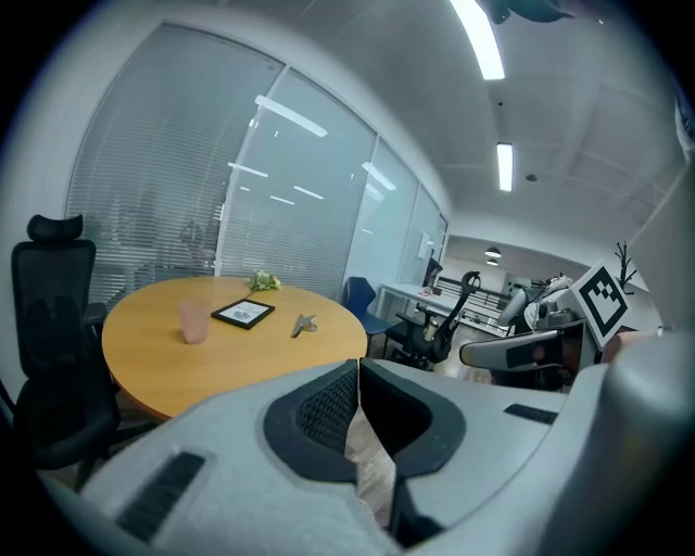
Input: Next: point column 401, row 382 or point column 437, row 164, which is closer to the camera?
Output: point column 401, row 382
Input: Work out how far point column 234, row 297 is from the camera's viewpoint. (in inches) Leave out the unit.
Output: 25.3
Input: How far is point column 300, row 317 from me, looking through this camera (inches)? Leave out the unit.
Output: 25.0
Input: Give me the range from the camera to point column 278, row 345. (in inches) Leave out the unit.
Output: 16.7
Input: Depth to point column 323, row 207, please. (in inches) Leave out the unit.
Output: 49.7
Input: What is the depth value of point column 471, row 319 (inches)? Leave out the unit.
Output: 143.6
